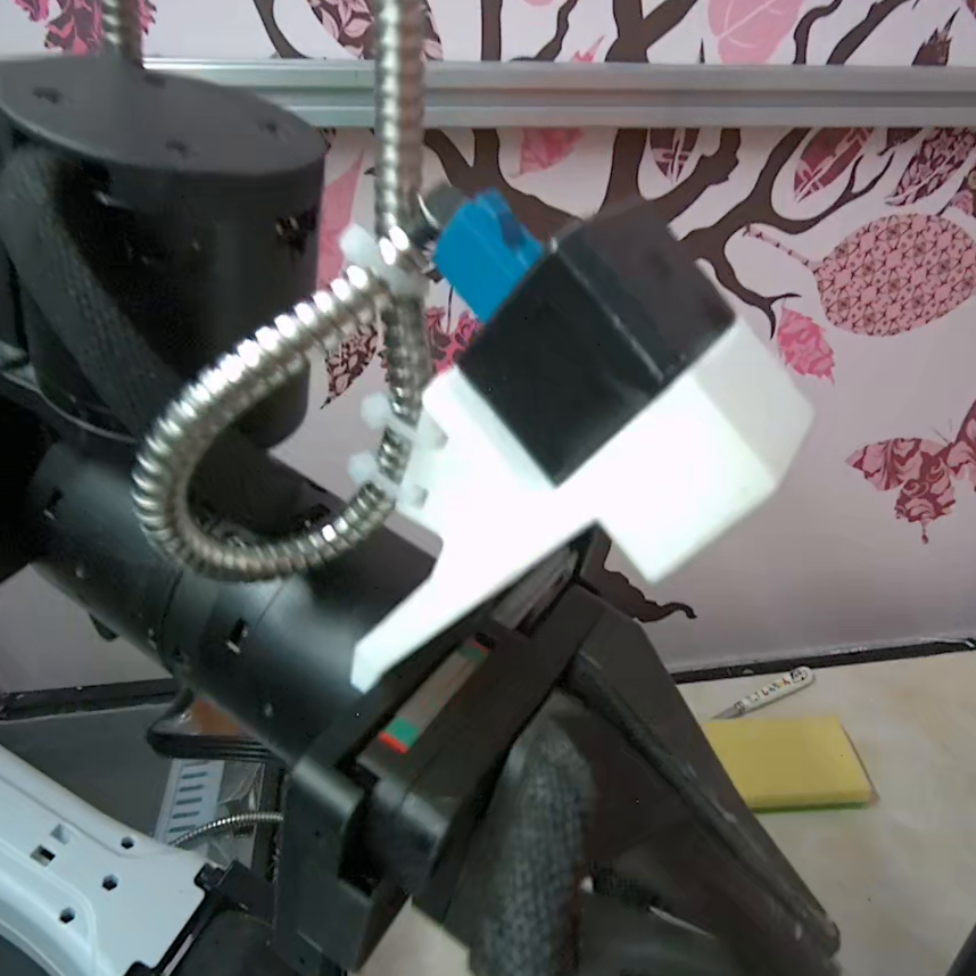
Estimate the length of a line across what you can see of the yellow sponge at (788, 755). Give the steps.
True size ≈ 6.9 cm
Edges: (786, 719), (791, 808)
Size in the image = sqrt((791 - 786)^2 + (808 - 719)^2) = 89 px
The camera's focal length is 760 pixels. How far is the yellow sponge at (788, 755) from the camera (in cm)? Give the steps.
Depth = focal length * true size / size in the image = 760 * 6.9 / 89 = 58.9 cm
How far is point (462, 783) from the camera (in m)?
0.14
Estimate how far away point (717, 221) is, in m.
0.54
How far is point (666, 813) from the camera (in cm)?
16.3
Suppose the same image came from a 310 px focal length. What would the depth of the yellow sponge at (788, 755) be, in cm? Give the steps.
Depth = focal length * true size / size in the image = 310 * 6.9 / 89 = 24.0 cm
